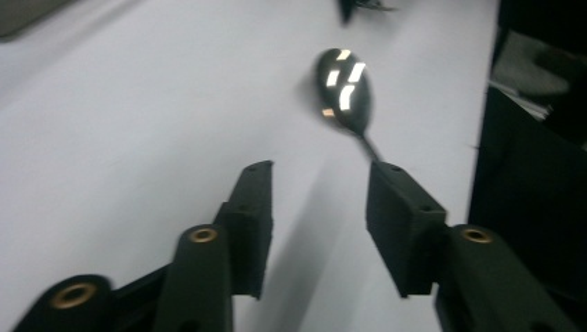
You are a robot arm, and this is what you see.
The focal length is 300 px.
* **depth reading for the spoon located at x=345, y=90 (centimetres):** 16.5
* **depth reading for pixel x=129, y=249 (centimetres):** 12.3
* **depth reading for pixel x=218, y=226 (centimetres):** 7.1
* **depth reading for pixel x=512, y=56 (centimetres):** 104.1
